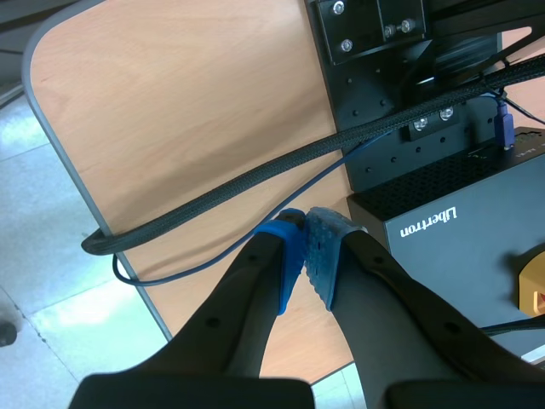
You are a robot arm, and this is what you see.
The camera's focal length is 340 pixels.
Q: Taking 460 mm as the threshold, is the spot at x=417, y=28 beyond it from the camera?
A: No
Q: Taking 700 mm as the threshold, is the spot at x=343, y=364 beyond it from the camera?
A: No
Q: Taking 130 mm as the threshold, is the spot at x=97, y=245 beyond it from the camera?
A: Yes
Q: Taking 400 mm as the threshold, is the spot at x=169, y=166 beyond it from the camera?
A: No
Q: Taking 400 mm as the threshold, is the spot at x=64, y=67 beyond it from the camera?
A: No
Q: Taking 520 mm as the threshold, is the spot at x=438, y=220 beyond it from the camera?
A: No
